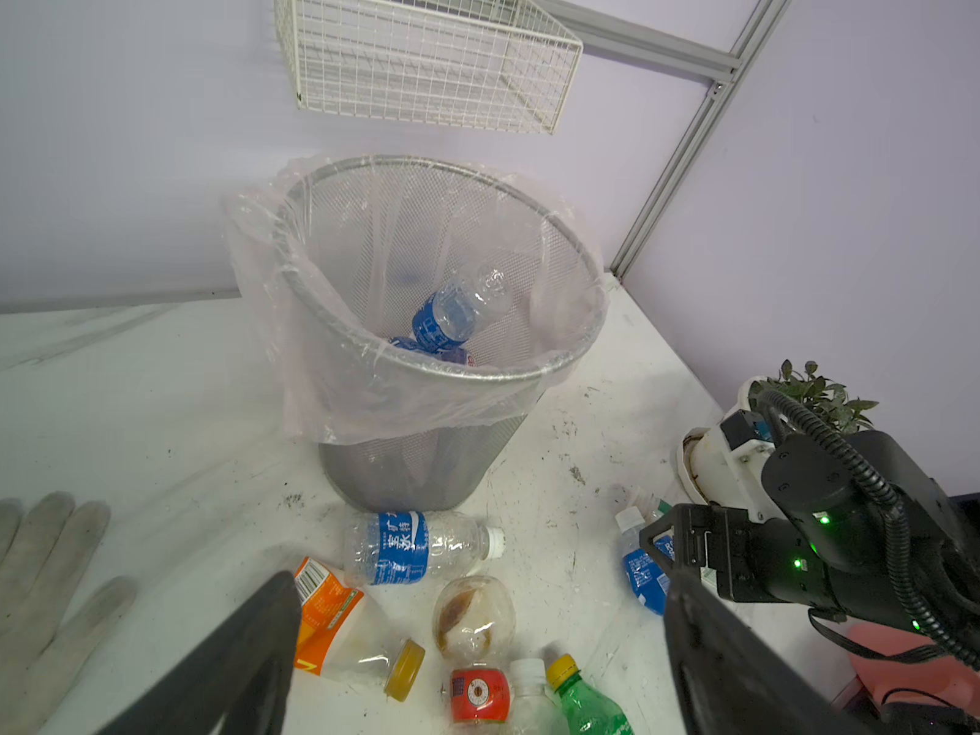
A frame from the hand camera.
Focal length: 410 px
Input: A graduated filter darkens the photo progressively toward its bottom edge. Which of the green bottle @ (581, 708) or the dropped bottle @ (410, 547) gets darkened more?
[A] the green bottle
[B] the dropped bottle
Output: [A]
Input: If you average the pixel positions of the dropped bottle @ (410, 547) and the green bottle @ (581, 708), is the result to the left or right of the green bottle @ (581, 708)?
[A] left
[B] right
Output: [A]
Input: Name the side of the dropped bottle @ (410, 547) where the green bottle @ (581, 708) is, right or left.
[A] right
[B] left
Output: [A]
